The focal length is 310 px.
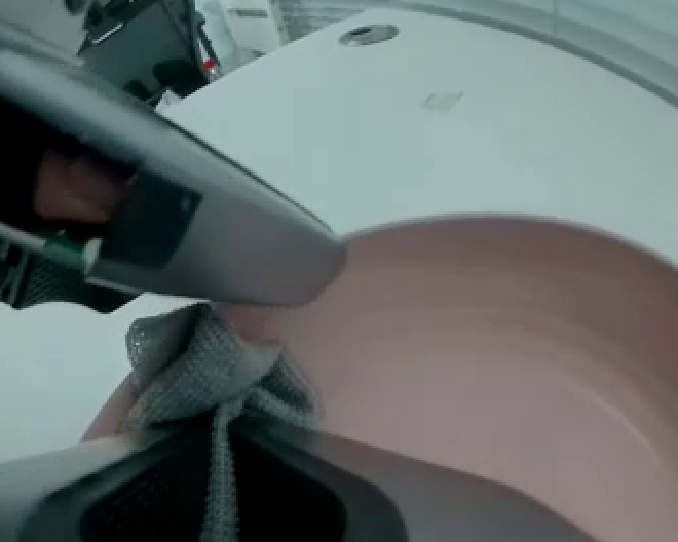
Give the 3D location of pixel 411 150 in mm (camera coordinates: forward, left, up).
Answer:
(189, -47, 71)

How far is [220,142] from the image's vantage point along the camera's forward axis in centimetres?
23.9

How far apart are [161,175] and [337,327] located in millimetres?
88

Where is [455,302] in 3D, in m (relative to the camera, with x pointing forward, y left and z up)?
(0.124, -0.045, -0.012)

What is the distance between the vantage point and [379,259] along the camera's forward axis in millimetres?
122

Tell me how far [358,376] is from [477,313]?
0.051 meters

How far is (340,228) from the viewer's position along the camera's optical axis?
0.167 meters

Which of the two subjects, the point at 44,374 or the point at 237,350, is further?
the point at 44,374

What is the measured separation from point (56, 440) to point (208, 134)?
0.270m

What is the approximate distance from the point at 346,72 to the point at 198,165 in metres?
0.262

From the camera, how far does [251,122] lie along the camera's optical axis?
0.808 ft

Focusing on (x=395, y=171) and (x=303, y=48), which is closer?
(x=395, y=171)

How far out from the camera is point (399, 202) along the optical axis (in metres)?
0.169

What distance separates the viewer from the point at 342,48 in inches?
11.68

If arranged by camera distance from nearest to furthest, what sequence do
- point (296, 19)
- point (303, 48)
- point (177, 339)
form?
1. point (177, 339)
2. point (303, 48)
3. point (296, 19)

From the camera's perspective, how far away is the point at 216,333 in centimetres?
9.2

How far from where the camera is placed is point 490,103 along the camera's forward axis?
20.0 centimetres
